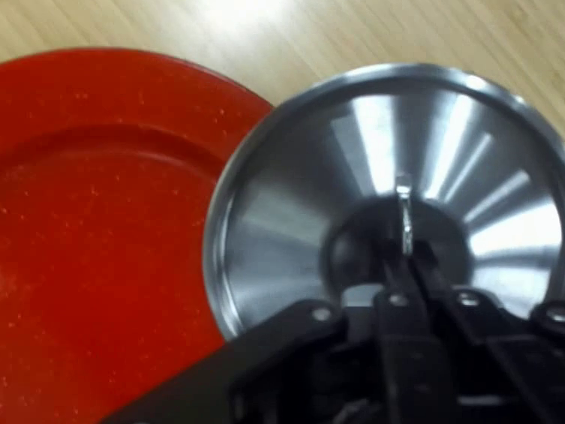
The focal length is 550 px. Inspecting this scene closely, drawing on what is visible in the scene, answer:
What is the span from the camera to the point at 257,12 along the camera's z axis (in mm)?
273

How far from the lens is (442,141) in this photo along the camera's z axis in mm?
158

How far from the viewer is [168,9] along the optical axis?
10.72 inches

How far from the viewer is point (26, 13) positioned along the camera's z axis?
0.899ft

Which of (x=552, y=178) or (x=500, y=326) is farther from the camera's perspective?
(x=552, y=178)

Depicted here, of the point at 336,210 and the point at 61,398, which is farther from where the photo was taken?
the point at 61,398

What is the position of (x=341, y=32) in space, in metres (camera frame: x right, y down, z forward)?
(0.030, -0.090, 0.273)

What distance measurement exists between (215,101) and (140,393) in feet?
0.463

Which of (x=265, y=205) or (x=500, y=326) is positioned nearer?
(x=500, y=326)

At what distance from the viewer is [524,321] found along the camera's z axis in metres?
0.123

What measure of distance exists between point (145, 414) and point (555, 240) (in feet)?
0.416

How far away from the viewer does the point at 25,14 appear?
0.274 meters

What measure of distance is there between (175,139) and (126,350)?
3.99 inches

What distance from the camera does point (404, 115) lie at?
0.522 feet

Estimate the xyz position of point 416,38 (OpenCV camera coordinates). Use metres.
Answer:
(0.067, -0.087, 0.273)

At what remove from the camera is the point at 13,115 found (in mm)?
250

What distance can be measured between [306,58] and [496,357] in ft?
0.672

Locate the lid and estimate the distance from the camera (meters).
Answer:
[284,223], 0.167 meters
